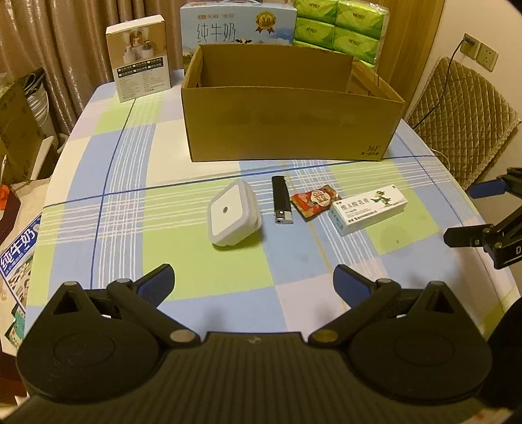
Q1. The red snack packet at (310,204) width in mm? Roughly is fine.
A1. 32

Q2. Which one's further back, the cardboard box at (253,100) or the small milk carton at (207,22)?
A2. small milk carton

Q3. distance camera the red snack packet at (310,204)
Report lengths in mm. Roughly is fine.
A3. 320

